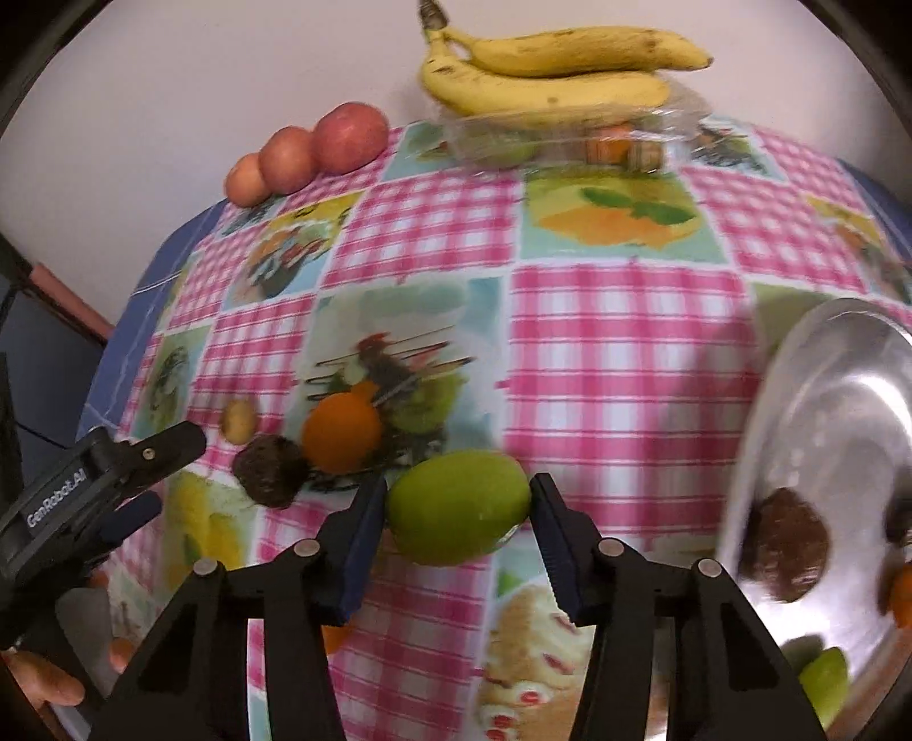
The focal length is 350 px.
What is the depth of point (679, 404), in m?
0.12
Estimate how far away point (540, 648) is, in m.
0.10
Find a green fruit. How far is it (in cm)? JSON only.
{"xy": [451, 508], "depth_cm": 10.1}
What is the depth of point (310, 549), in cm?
7.3
